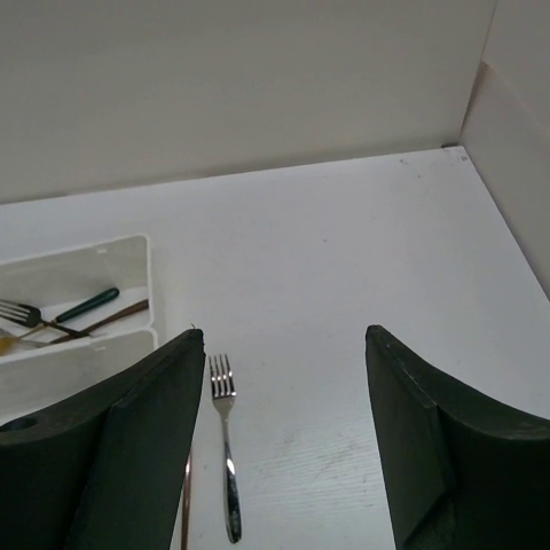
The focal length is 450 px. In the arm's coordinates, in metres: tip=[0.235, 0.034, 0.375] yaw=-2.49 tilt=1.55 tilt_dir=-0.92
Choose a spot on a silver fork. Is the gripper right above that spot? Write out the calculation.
Silver fork: pixel (222, 380)
Spot straight below the gripper: (319, 533)
Error right in the image ≈ -0.105 m
Error up in the image ≈ 0.156 m
Image right, in the arm's axes = (cos(yaw), sin(yaw)) = (cos(-2.49), sin(-2.49)) = (-0.795, -0.606)
Image up, in the arm's axes = (-sin(yaw), cos(yaw)) = (0.606, -0.795)
Move = error right × image right + error up × image up = -0.105 × (-0.795, -0.606) + 0.156 × (0.606, -0.795) = (0.178, -0.060) m
New position = tip + move = (0.235, 0.034) + (0.178, -0.060) = (0.413, -0.026) m
Distance to move = √(0.178² + (-0.060)²) = 0.188 m
Lined up (within 0.02 m)? 0.188 ≥ 0.02, so no
